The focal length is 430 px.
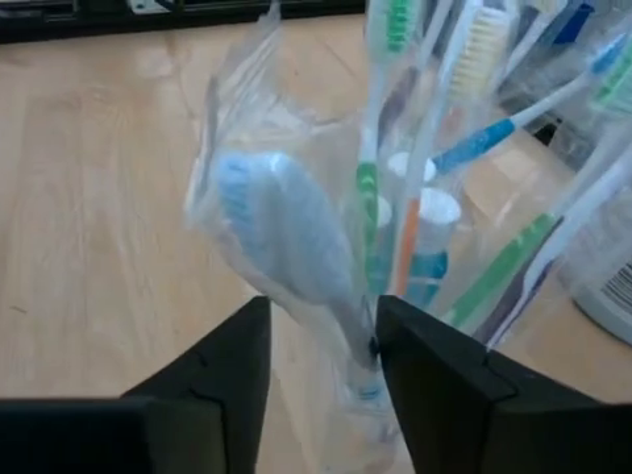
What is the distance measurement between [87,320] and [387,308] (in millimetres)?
200

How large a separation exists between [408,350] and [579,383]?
0.679 ft

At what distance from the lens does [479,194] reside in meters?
0.35

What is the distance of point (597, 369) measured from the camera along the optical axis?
24.8 centimetres

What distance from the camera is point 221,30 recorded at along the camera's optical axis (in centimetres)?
51.7

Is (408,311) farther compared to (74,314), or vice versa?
(74,314)

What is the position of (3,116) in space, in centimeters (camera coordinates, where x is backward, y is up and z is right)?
(-35.7, 10.8, -27.9)

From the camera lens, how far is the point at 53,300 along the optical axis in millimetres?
238

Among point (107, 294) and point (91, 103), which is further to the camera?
point (91, 103)

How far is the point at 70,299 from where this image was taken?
0.24 meters

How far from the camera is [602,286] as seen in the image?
0.834 feet

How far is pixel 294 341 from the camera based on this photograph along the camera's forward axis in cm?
23.9

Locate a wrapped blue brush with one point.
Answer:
(281, 231)

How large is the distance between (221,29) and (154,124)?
0.22 m

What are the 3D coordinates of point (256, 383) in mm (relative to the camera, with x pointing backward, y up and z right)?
(-79, -27, -11)

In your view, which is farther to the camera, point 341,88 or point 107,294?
point 341,88

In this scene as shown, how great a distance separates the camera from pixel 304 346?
0.24 metres

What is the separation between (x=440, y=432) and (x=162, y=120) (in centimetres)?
36.6
